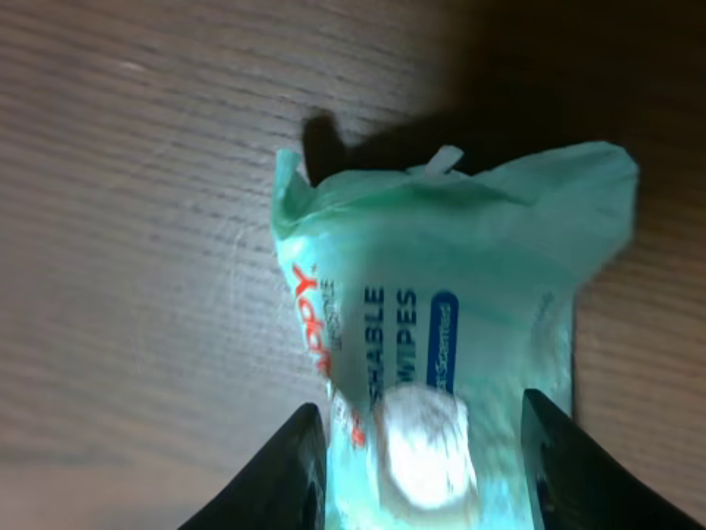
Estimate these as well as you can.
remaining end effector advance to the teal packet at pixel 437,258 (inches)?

0.6 inches

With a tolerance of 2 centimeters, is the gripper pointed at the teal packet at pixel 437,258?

No

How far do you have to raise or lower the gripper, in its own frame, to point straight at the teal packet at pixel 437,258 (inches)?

Up by 1.3 inches

